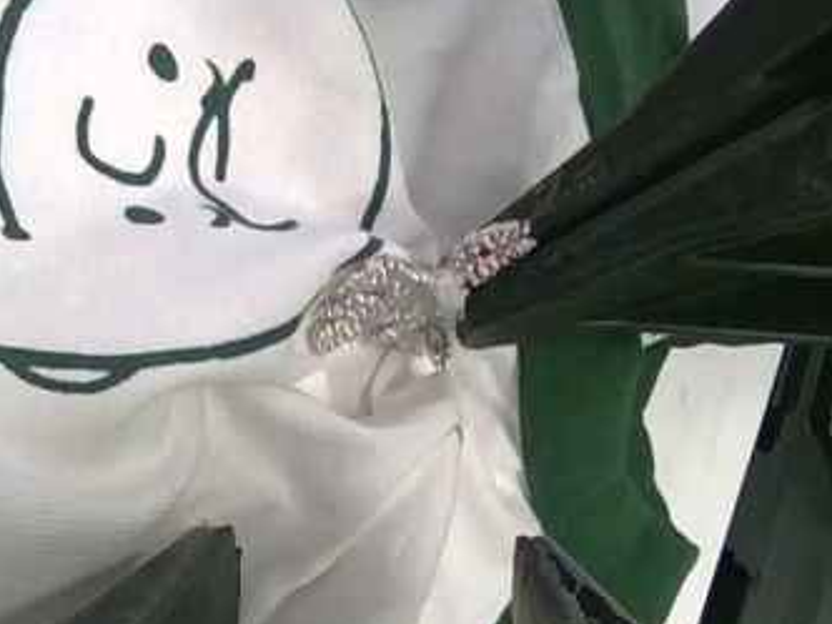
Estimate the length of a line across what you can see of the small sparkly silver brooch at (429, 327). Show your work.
Actual size ≈ 2.0 cm
Edge pixels: (412, 261), (440, 365)
Size in the image = √((440 - 412)² + (365 - 261)²) = 108 px
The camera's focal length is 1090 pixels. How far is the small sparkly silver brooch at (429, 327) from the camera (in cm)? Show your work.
Depth = focal length × actual size / size in the image = 1090 × 2.0 / 108 = 20.2 cm
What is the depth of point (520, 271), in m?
0.176
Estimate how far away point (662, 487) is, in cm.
31.0
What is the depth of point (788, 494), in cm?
41.3
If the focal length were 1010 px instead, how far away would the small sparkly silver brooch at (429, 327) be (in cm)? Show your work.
Depth = focal length × actual size / size in the image = 1010 × 2.0 / 108 = 18.7 cm
